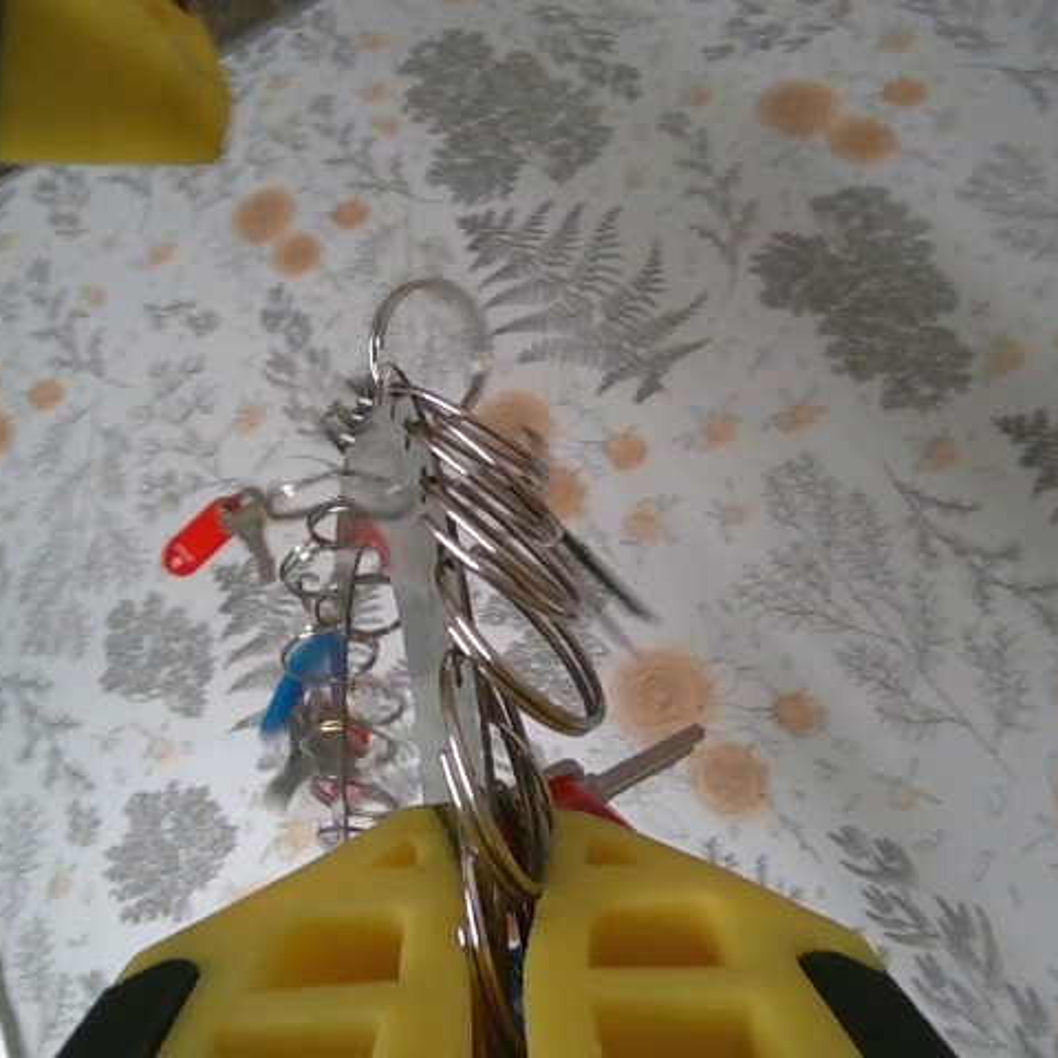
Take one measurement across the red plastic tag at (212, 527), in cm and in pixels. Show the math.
Actual span ≈ 4.8 cm
Opposite edges: (168, 571), (237, 503)
Span in pixels = √((237 − 168)² + (571 − 503)²) = 97 px
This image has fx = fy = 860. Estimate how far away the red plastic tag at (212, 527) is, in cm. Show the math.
Depth = focal length × actual span / span in pixels = 860 × 4.8 / 97 = 42.6 cm
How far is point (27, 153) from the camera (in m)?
0.195
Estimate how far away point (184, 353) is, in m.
0.482
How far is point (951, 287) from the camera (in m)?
0.405
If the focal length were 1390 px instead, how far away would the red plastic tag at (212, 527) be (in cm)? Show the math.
Depth = focal length × actual span / span in pixels = 1390 × 4.8 / 97 = 68.8 cm
